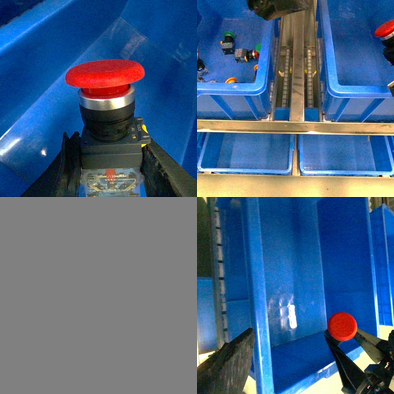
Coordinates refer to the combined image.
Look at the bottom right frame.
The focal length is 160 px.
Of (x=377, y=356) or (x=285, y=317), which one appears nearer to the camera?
(x=377, y=356)

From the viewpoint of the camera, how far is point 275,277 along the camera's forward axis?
429mm

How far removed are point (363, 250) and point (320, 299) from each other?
190mm

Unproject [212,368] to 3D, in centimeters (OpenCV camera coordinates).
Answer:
(-3.5, 3.1, 7.0)

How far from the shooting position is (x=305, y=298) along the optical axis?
0.483 meters

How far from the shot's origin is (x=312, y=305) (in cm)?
49.7

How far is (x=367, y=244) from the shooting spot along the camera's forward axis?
1.387 ft

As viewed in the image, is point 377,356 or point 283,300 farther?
point 283,300

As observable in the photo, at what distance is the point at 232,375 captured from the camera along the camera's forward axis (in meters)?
0.075

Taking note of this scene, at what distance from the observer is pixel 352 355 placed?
0.973 feet

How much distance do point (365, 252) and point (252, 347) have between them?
1.375 feet

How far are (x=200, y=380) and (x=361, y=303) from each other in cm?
44.0

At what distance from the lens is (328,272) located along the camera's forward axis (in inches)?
20.52

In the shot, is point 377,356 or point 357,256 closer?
point 377,356

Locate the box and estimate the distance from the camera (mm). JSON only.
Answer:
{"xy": [259, 320], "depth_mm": 196}

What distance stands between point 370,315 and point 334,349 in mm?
230

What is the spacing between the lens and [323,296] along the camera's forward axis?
52.9 cm

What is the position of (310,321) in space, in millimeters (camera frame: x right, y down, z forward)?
(46, 79, 487)
